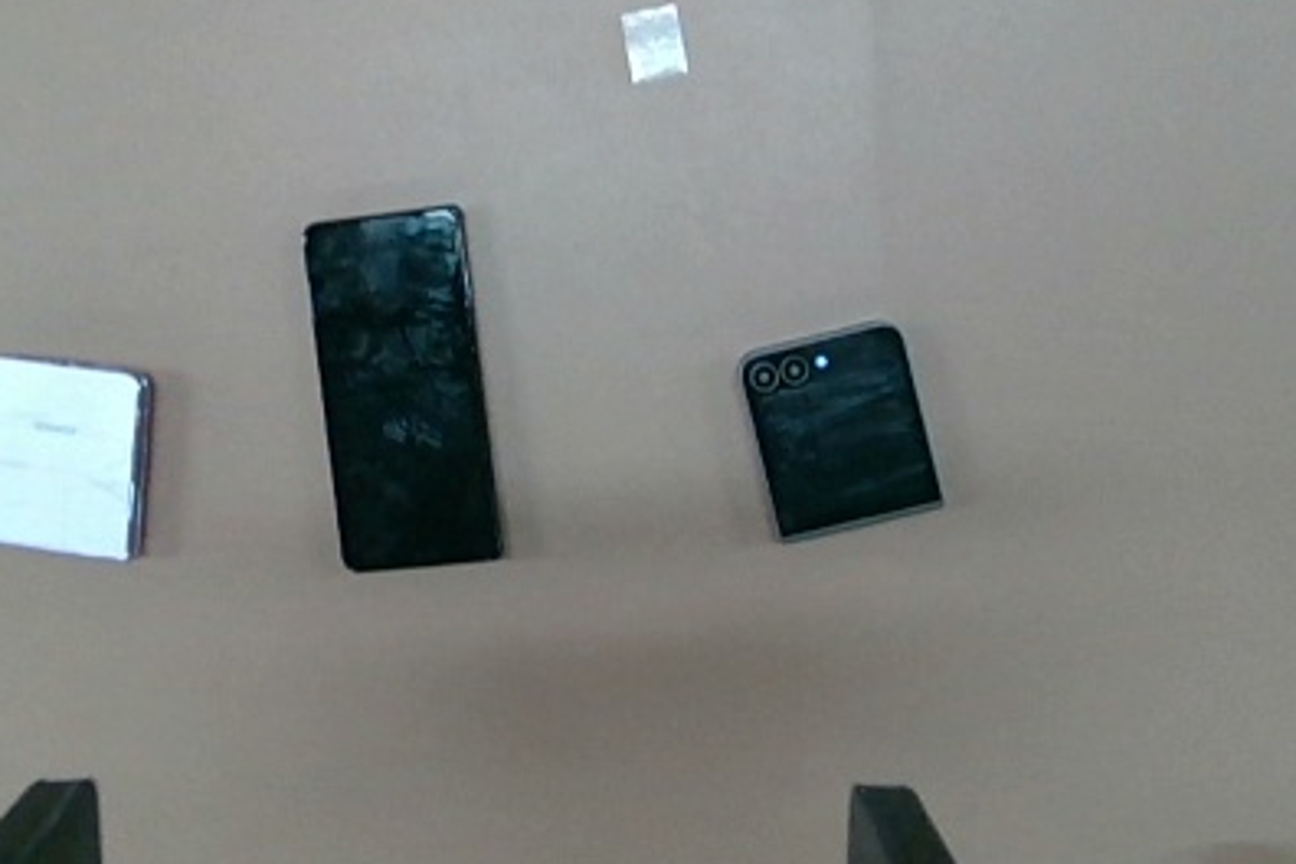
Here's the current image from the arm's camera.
The slim black phone located at [404, 404] measures 0.070 m across.
The actual length of the slim black phone located at [404, 404] is close to 0.157 m.
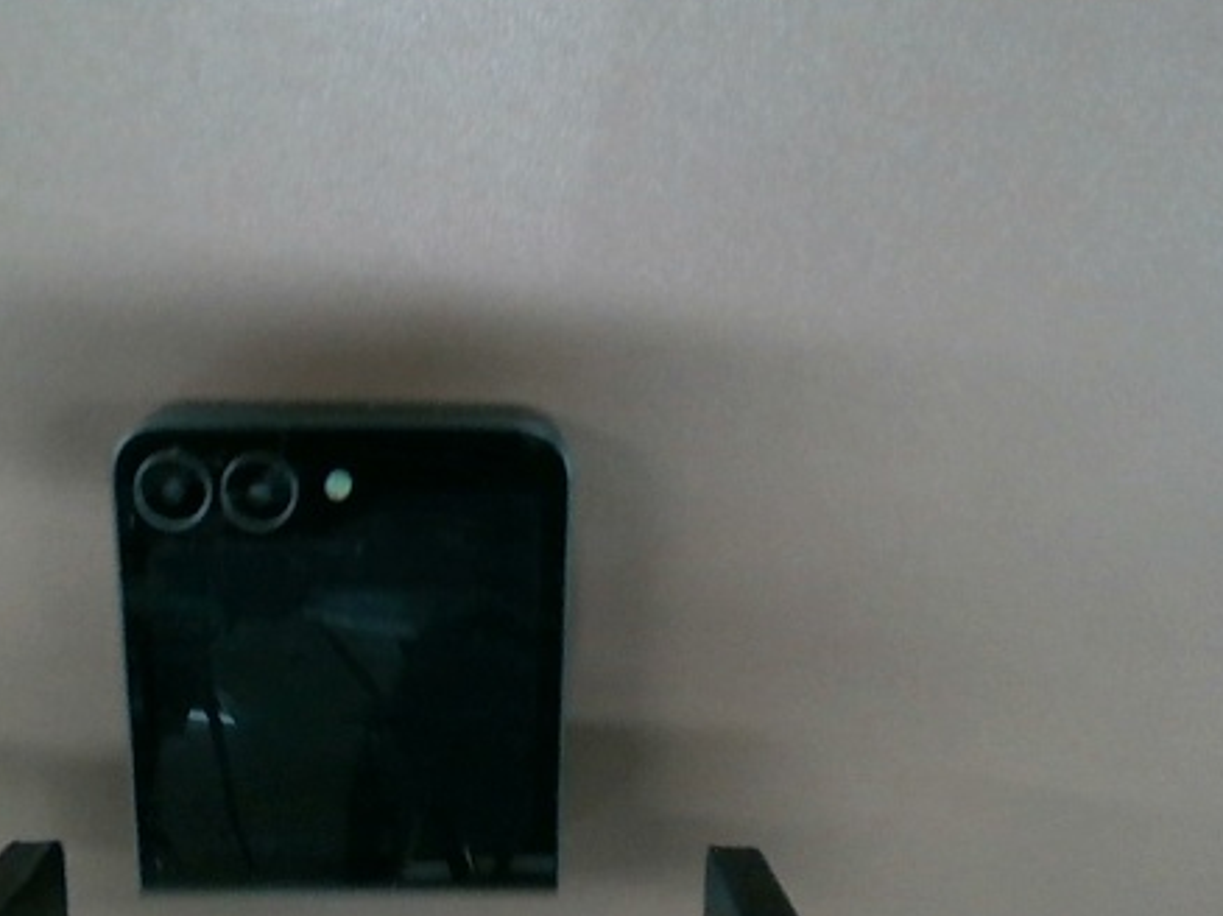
The black phone measures 0.067 m across.
